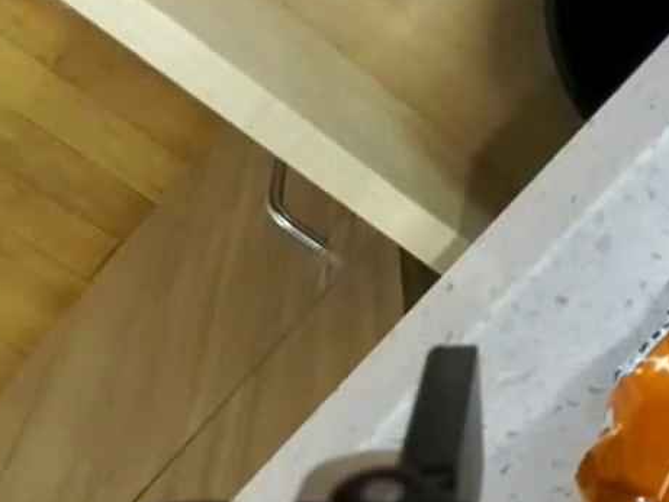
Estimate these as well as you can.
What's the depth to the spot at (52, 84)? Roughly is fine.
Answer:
around 1.09 meters
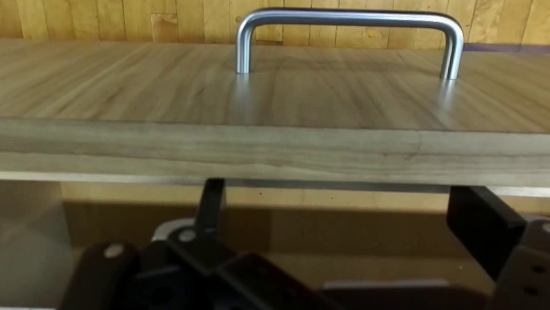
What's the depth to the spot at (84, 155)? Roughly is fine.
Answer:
around 0.14 meters
